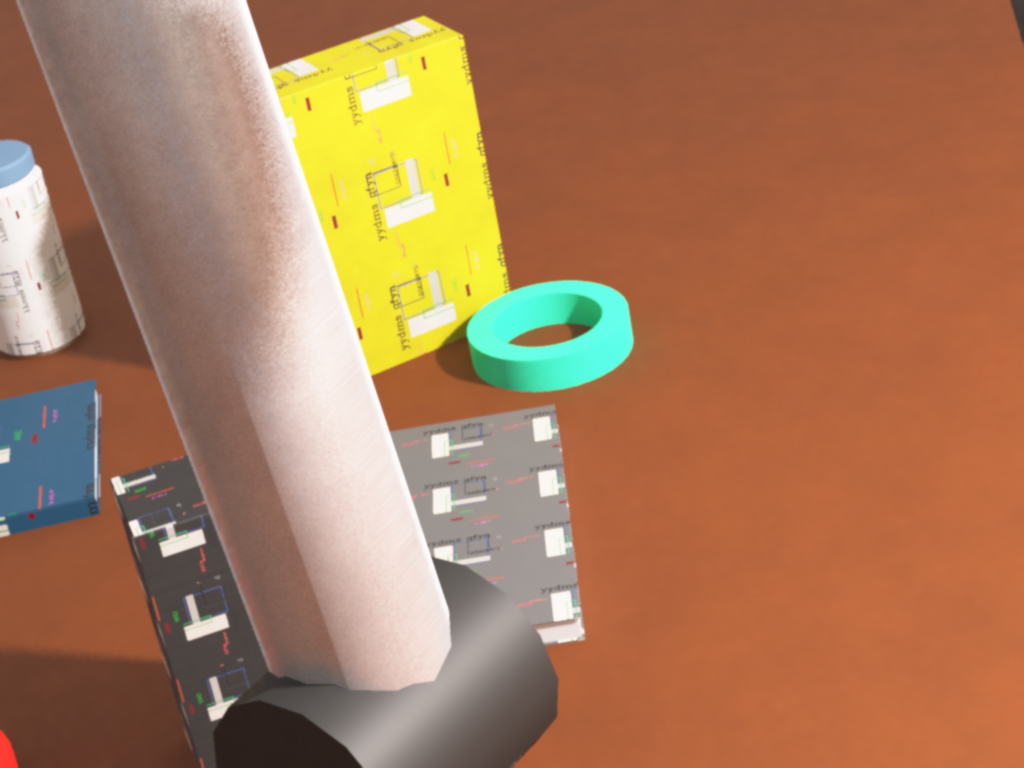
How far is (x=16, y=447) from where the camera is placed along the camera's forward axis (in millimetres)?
1485

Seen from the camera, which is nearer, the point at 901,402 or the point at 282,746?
the point at 282,746

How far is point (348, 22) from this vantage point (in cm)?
215.7

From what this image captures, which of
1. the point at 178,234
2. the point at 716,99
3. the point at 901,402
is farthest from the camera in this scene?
the point at 716,99

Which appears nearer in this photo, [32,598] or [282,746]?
[282,746]

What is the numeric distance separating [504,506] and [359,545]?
0.465 m

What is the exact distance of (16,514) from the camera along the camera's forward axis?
140.8cm

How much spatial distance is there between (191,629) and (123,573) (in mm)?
267

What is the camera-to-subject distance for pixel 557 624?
1.210 meters

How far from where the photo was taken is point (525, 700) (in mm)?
919

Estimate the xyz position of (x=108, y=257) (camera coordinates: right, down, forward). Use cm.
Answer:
(-32.3, -10.1, 176.4)

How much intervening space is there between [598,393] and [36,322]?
439 mm

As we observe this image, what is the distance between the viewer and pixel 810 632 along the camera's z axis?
1.186 metres

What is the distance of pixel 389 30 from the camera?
1485 mm

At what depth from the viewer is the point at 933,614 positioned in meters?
1.182

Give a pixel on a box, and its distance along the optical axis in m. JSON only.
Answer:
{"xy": [398, 184], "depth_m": 1.473}

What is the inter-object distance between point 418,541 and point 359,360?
0.082m

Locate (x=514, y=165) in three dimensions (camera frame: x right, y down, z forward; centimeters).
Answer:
(0.2, -17.8, 179.1)
